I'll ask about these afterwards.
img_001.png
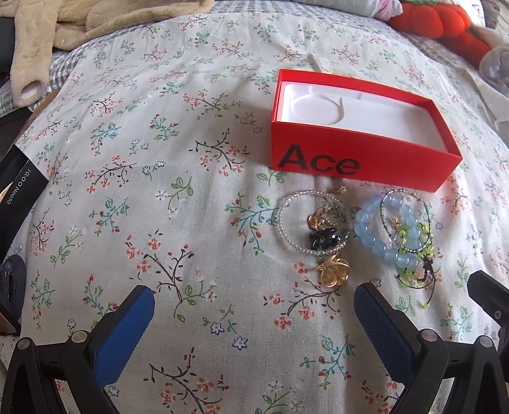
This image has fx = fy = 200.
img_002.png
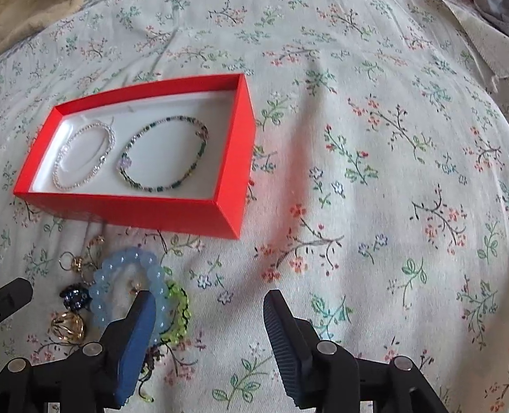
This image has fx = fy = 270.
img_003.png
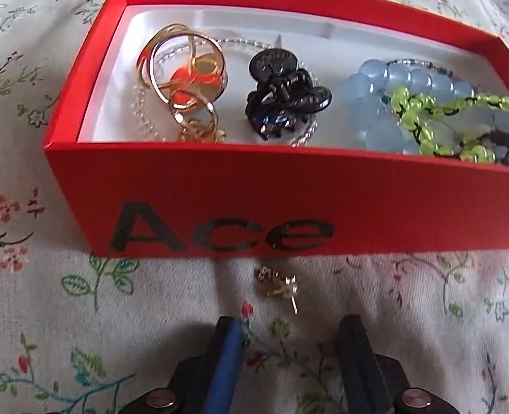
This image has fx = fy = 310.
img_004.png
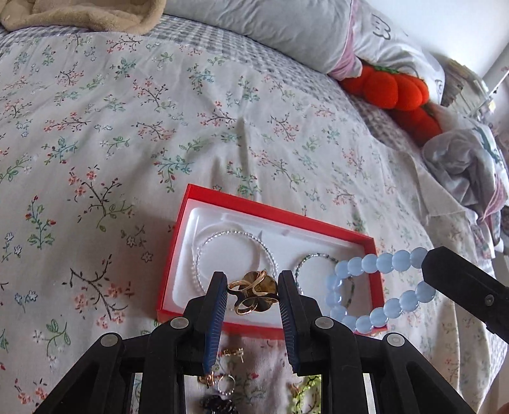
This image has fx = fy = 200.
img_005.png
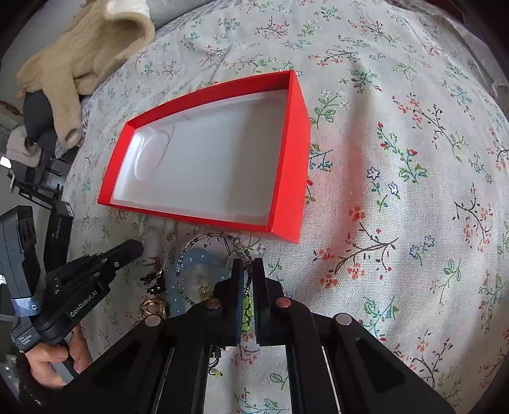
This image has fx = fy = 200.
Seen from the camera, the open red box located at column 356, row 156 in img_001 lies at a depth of 18.1cm.
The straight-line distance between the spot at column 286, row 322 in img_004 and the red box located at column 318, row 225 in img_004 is 11.9cm.
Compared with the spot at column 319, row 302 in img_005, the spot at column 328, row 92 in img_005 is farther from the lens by 3.1cm.
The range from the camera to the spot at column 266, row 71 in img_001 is 30.4cm.
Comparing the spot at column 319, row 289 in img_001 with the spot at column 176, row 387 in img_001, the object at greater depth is the spot at column 319, row 289 in img_001.
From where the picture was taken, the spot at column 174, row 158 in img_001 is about 21.6cm away.
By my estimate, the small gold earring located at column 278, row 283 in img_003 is 12.7cm from the camera.
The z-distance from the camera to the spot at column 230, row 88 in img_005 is 11.2cm.
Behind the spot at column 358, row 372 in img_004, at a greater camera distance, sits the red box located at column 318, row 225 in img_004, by 14.5cm.
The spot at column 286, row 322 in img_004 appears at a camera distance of 9.0cm.
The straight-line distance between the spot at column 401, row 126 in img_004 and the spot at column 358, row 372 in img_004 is 88.0cm.
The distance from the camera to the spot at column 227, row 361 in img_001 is 13.4cm.
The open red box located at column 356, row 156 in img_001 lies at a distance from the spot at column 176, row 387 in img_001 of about 22.6cm.
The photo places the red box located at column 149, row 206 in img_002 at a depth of 13.9cm.
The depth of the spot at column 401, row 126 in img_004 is 68.2cm.
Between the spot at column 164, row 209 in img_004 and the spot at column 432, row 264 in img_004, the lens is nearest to the spot at column 432, row 264 in img_004.
